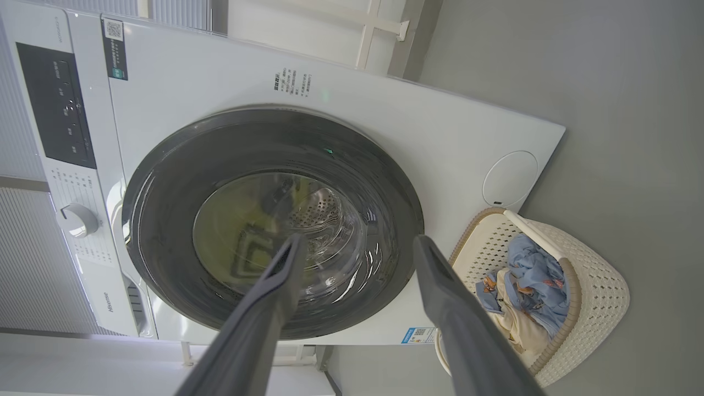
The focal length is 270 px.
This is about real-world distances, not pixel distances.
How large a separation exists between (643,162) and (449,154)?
0.252m

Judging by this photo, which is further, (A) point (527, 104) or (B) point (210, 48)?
(A) point (527, 104)

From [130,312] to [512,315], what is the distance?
0.672m

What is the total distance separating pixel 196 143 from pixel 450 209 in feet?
1.322

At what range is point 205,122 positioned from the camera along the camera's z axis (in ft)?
1.037

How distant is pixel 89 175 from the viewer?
0.367 metres

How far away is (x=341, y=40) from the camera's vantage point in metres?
1.084

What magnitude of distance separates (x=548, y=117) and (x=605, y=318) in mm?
352

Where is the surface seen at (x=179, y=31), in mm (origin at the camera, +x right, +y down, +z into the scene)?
(-199, -192, 306)

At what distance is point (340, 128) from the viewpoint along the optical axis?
0.336 meters

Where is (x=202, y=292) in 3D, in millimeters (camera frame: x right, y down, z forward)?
(-259, 168, 468)

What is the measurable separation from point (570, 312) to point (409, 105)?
31.7 centimetres

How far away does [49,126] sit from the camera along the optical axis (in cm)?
33.2

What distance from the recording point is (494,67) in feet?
2.141

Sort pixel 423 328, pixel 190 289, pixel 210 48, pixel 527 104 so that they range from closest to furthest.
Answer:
pixel 210 48, pixel 190 289, pixel 527 104, pixel 423 328

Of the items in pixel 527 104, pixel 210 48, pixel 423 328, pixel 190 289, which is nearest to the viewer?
pixel 210 48

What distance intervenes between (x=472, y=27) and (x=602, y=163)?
22.28 inches

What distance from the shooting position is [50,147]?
344 mm

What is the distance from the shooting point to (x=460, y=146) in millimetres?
422

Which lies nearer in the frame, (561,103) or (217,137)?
(217,137)

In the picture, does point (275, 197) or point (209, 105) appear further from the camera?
point (275, 197)

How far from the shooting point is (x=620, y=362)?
336 mm

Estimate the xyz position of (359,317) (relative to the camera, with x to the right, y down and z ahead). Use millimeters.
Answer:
(17, 242, 539)
